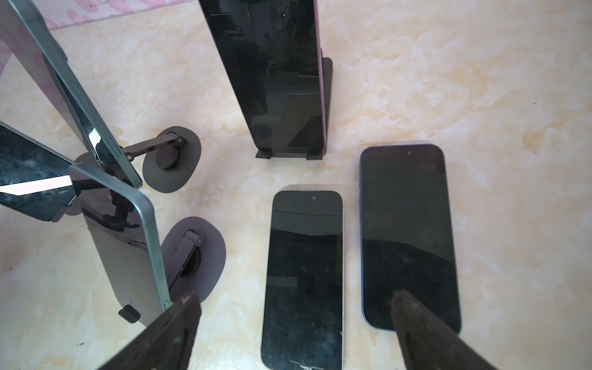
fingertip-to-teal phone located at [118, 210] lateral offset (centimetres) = left 11
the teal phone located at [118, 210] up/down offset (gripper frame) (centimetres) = up 2
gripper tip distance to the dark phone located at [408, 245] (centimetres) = 12
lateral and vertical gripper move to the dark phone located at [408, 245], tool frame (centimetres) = right 10; down 3
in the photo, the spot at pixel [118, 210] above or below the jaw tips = above
